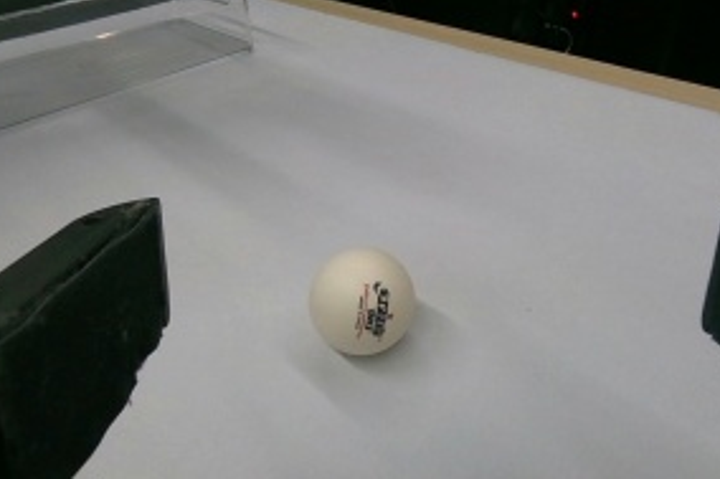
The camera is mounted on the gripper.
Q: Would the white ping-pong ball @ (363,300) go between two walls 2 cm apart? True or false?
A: False
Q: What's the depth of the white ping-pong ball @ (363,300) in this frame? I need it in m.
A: 0.192
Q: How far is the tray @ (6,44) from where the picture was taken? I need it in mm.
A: 359
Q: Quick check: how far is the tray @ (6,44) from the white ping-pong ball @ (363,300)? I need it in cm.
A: 31.9
